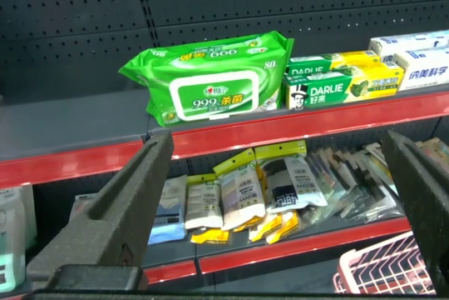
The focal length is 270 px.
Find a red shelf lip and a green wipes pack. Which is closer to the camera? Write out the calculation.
Red shelf lip: pixel (277, 129), depth ≈ 44.1 cm
Green wipes pack: pixel (212, 79), depth ≈ 35.3 cm
Compare the depths: 35.3 < 44.1
Closer: green wipes pack
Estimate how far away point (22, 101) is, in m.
0.472
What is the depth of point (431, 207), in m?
0.090
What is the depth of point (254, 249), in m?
0.812
